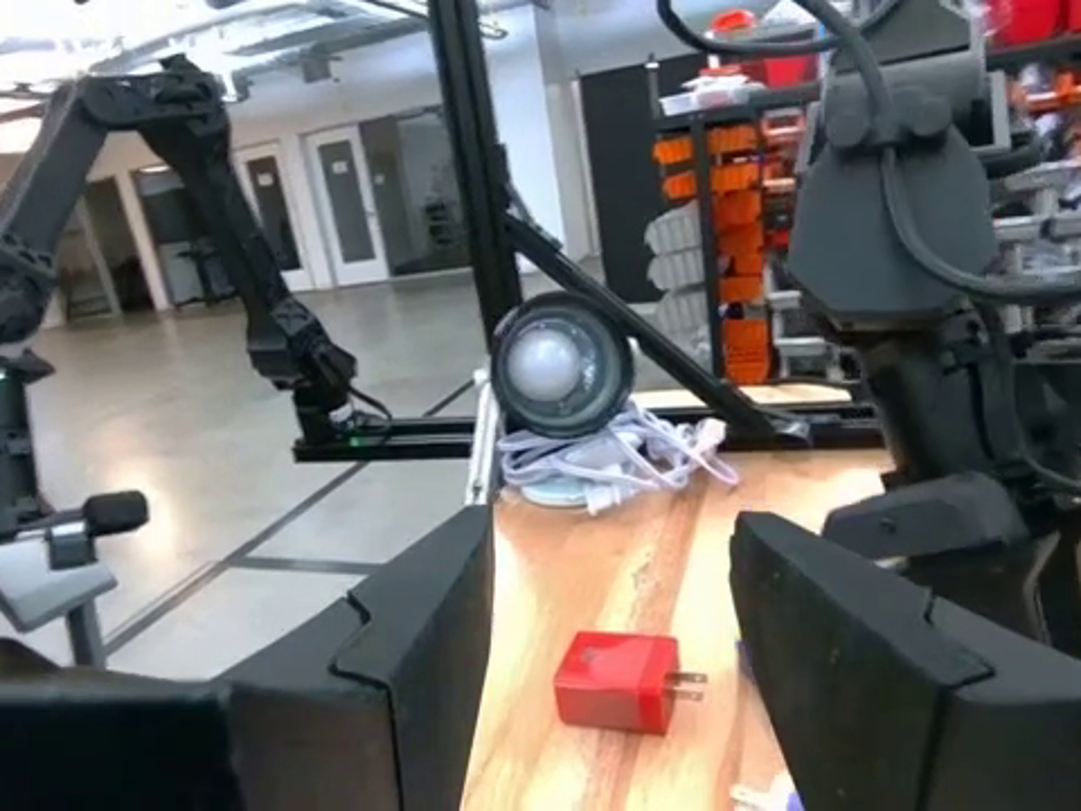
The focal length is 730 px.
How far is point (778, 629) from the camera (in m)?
0.09
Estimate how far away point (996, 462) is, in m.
0.27
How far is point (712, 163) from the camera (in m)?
2.58
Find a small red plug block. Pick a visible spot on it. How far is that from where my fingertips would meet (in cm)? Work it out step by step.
Where the fingertips would meet: at (608, 530), depth ~ 10.9 cm
Small red plug block: at (618, 674), depth ~ 36.2 cm
Ahead = object depth - fingertip depth = 36.2 - 10.9 = 25.3 cm
Right of the fingertips ~ 2.9 cm
Down from the fingertips ~ 11.5 cm
Total distance = sqrt(ahead**2 + right**2 + down**2) = sqrt(25.3**2 + 2.9**2 + 11.5**2) = 27.9 cm
